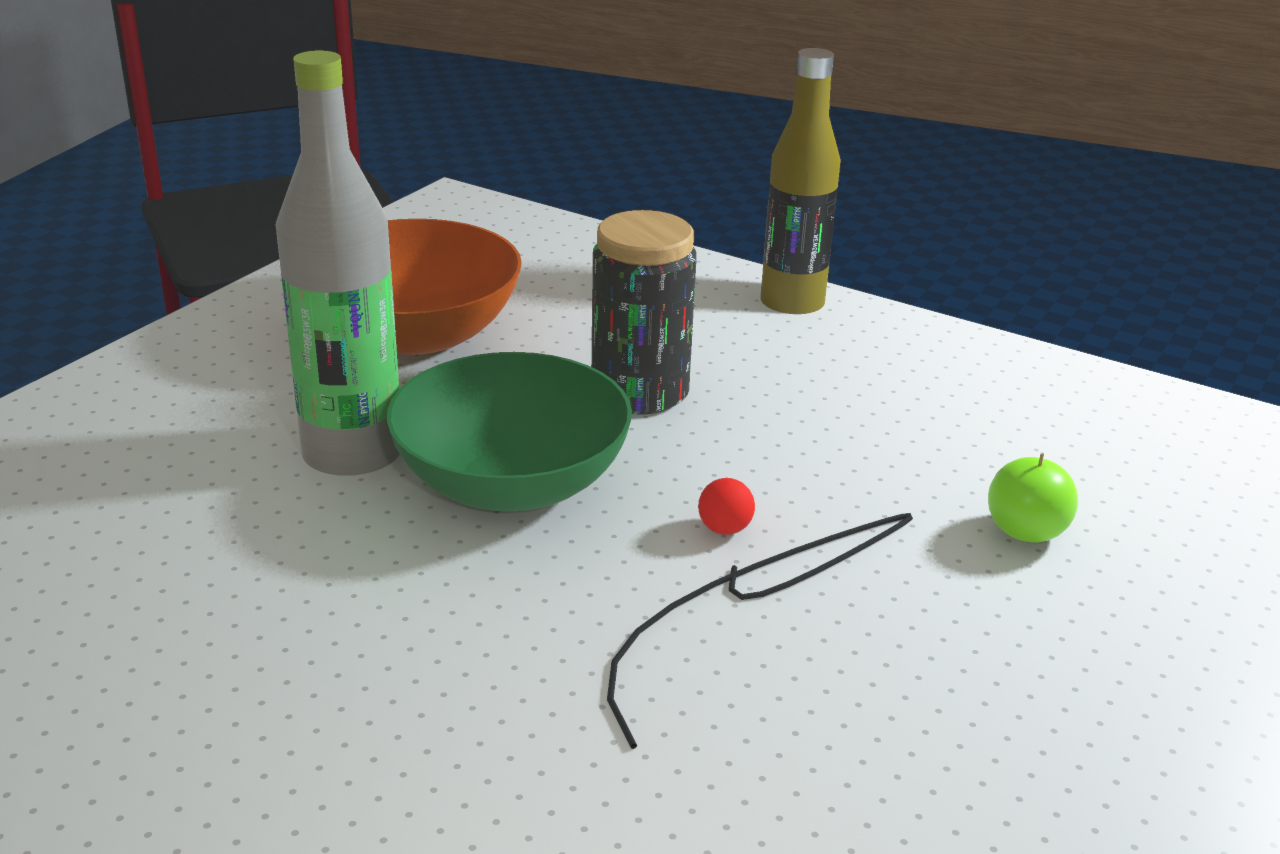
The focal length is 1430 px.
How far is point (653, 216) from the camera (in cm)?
111.2
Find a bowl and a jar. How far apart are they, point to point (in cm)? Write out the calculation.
Bowl: pixel (509, 428), depth: about 109.6 cm
Jar: pixel (644, 306), depth: about 108.2 cm
Gap across the image: about 13.9 cm
Depth gap = 109.6 - 108.2 = 1.4 cm
Total distance = sqrt(gap across the image^2 + depth gap^2) = sqrt(13.9^2 + 1.4^2) = 14.0 cm
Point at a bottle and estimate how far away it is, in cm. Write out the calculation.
Location: (802, 195)
Edge pixels: (792, 313), (815, 48)
Size in the image = sqrt((815 - 792)^2 + (313 - 48)^2) = 266 px
Actual size: about 23.6 cm
Depth = focal length * actual size / size in the image = 1430 * 23.6 / 266 = 126.9 cm
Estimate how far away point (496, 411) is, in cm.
109.8
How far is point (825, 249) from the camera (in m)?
1.274
